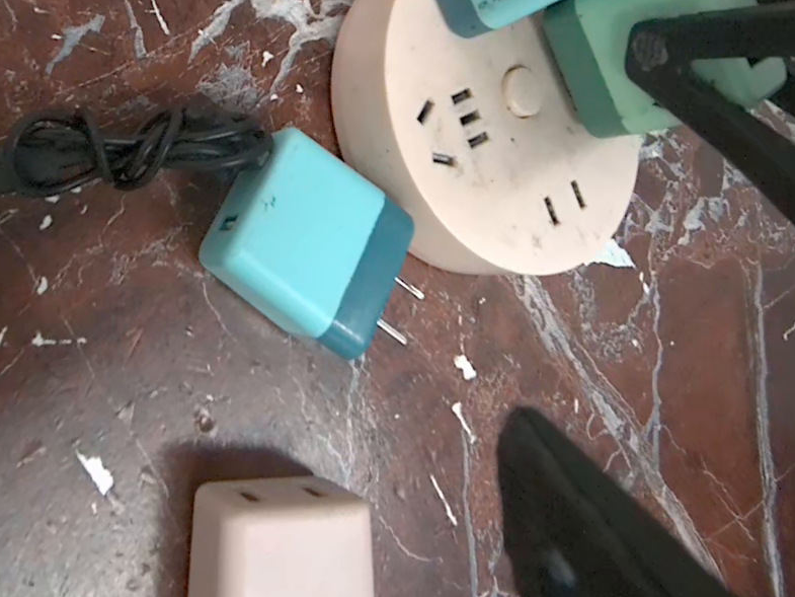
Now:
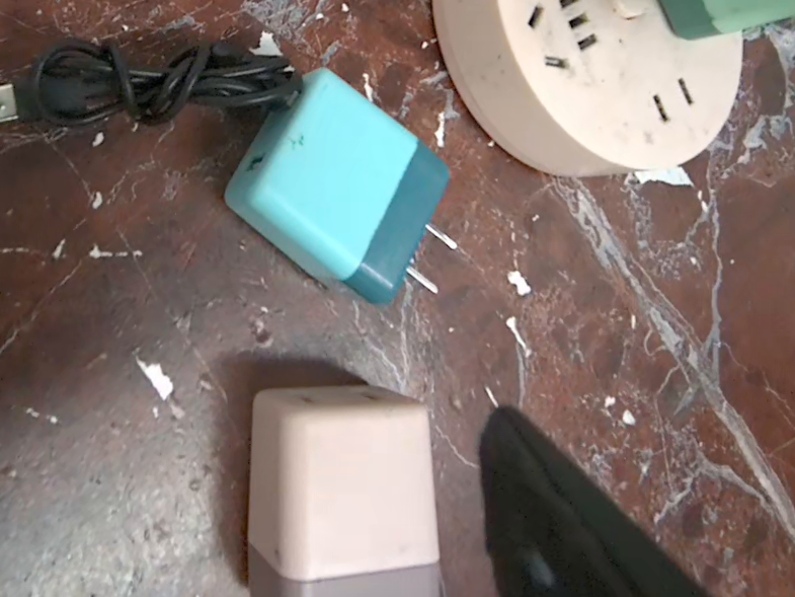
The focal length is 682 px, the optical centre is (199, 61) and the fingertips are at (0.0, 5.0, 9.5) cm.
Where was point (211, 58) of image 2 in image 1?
[184, 121]
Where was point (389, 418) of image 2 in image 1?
[330, 516]
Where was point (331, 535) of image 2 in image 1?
out of view
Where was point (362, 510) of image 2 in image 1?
out of view
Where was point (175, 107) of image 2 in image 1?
[151, 172]
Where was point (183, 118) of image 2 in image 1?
[144, 192]
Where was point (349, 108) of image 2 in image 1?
[319, 167]
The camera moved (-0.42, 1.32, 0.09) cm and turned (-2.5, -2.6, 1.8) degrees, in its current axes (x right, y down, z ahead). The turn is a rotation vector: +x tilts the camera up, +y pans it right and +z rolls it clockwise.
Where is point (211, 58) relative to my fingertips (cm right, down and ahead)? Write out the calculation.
Match in image 1: (184, 121)
Lens distortion: small, but non-square pixels can throw off triangulation
Depth by eye ≈ 17.3 cm
Right of the camera = (x − centre x) × depth ÷ focal length = (211 − 199) × 17.3 ÷ 682 = 0.3 cm
Down from the camera = (y − centre y) × depth ÷ focal length = (58 − 61) × 17.3 ÷ 682 = -0.1 cm
Offset = (right, down, depth) − fingertips = (0.3, -0.1, 17.3) − (0.0, 5.0, 9.5) = (0.3, -5.1, 7.8) cm
If I closed now, would that point be between the fingertips? no
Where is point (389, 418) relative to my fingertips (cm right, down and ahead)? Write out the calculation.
Match in image 1: (330, 516)
Lens distortion: small
With the camera's turn undone = (330, 516) rotated by (2.5, 2.6, -1.8) degrees = (372, 474)
Parallax in y = 474 − 418 = 56 px
Pixels from centre = 474 − 61 = 413 px
Depth = (focal length × move down − pixels from centre × move ahead) ÷ parallax = (682 × 1.32 − 413 × 0.09) ÷ 56 = (900.24 − 37.17) ÷ 56 = 863.07 ÷ 56 = 15.4 cm
Right of the camera ≈ 4.3 cm
Down from the camera ≈ 7.6 cm
Offset = (right, down, depth) − fingertips = (4.3, 7.6, 15.4) − (0.0, 5.0, 9.5) = (4.3, 2.6, 5.9) cm
If I closed now, would that point be between the fingertips? no
